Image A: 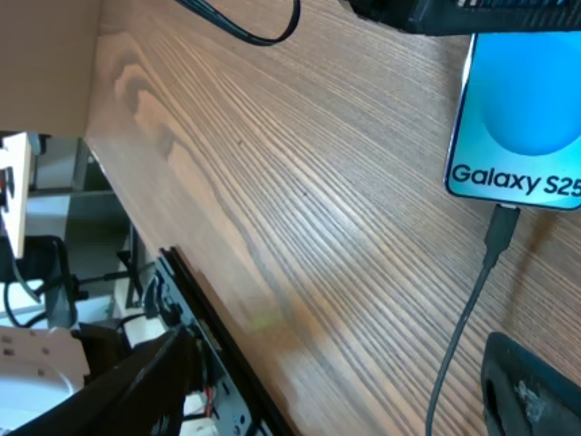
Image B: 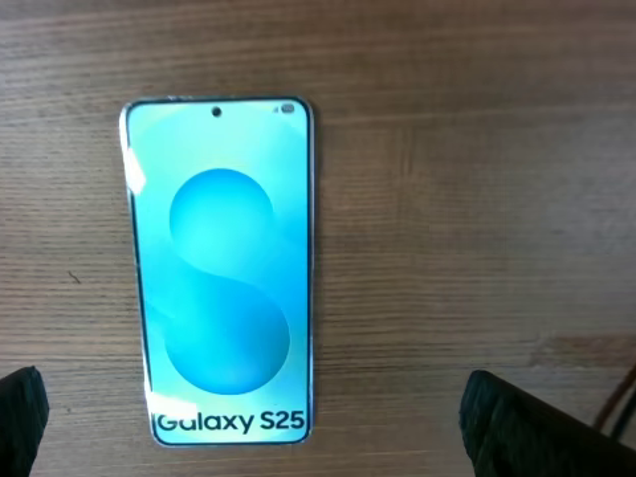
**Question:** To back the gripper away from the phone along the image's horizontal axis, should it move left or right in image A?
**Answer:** left

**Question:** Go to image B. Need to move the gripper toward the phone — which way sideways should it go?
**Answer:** left

